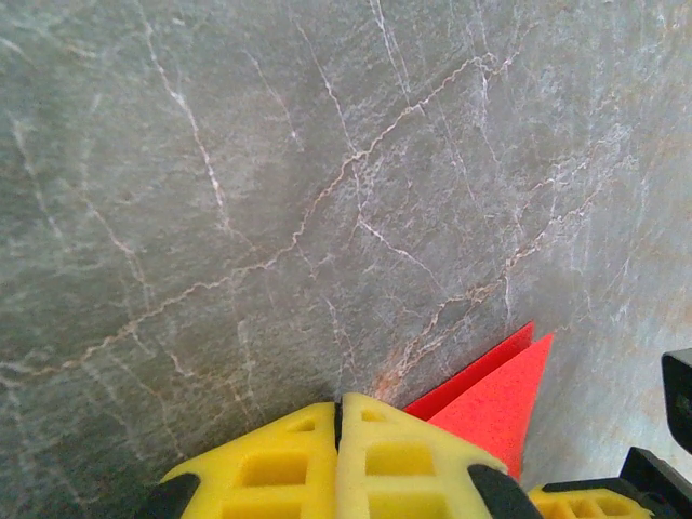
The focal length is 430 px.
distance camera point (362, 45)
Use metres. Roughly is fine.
0.08
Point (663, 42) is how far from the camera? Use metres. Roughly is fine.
0.20
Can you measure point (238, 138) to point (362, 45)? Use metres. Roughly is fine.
0.03
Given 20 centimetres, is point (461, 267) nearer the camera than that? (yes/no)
Yes.
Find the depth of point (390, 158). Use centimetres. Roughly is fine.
9
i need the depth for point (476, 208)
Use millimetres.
118
